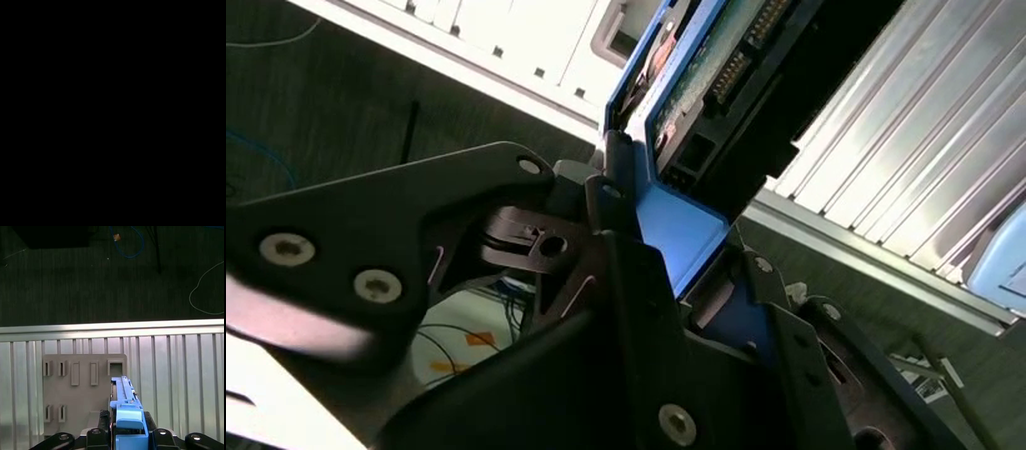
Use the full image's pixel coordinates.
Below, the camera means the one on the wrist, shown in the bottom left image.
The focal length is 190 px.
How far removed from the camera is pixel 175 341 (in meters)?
0.471

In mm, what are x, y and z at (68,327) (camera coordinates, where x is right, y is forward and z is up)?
(-109, 467, 26)

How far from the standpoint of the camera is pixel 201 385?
0.469 meters

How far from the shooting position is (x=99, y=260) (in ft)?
4.266

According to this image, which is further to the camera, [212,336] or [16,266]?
[16,266]

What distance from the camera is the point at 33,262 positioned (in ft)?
4.237

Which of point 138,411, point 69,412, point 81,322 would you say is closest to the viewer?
point 138,411

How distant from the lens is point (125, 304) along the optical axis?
129.5 cm

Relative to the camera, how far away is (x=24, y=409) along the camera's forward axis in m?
0.461

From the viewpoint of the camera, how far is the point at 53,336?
0.466m

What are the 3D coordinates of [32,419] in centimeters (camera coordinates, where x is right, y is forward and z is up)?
(-20.1, 46.1, -20.5)

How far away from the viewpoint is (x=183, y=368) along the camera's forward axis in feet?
1.541

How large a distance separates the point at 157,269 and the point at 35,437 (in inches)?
48.64

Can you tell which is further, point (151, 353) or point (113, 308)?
point (113, 308)

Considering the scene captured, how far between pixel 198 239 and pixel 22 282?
4.237ft

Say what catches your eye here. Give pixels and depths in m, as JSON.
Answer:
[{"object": "grey slotted holder plate", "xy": [77, 394], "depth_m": 0.452}, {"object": "ribbed aluminium counter", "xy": [198, 379], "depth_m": 0.469}]

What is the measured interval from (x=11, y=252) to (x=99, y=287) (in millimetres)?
665

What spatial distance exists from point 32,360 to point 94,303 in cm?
88.1
